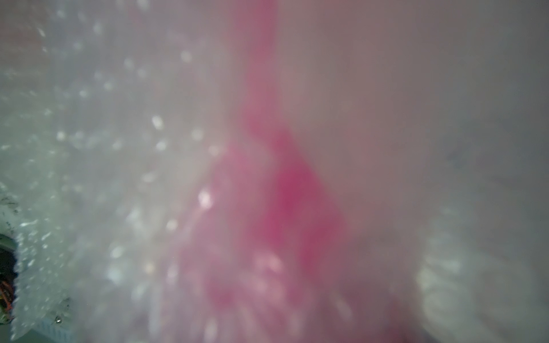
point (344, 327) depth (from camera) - 12.9 centimeters.
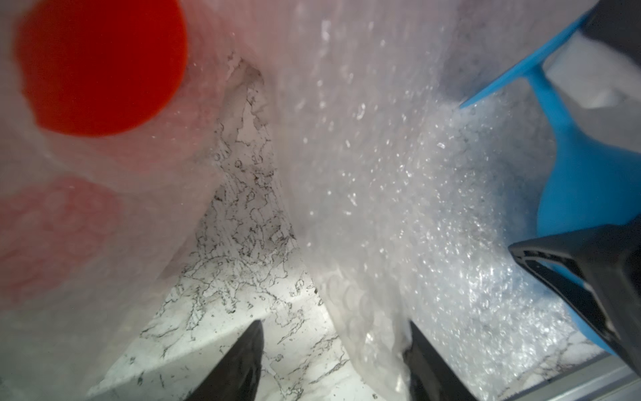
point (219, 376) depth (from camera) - 6.8 centimeters.
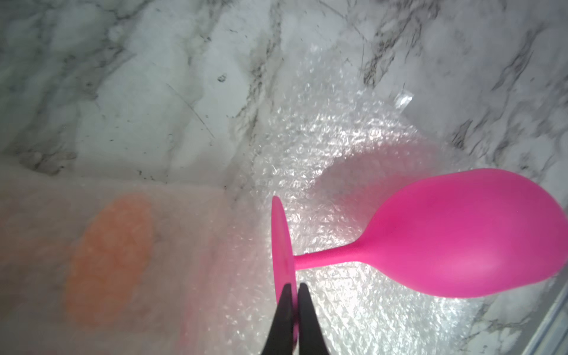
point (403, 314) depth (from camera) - 20.2 centimeters.
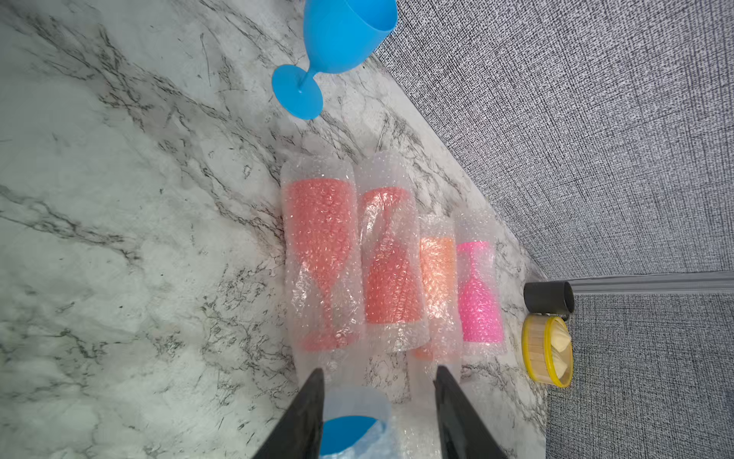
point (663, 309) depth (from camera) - 68.4 centimeters.
